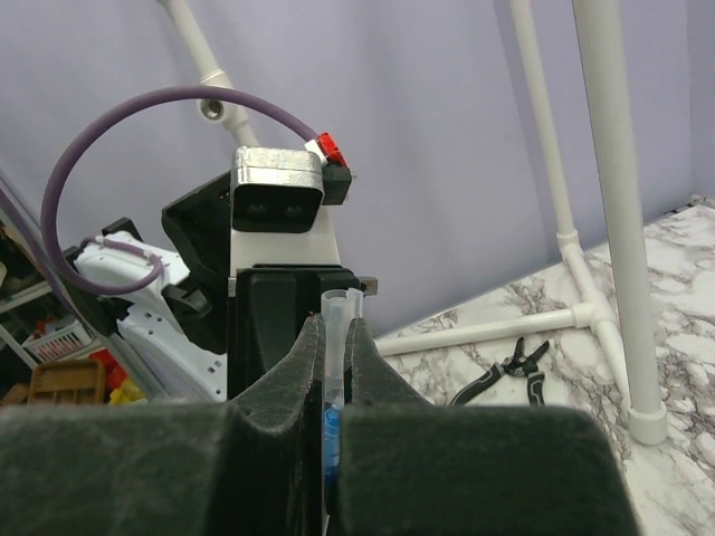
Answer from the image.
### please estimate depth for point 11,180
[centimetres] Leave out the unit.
61.0

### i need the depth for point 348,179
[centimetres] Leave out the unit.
21.9

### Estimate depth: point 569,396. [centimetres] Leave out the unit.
52.6

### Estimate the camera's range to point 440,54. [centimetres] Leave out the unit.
63.5

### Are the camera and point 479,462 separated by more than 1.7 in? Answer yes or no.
No.

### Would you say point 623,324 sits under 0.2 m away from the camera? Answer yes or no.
No.

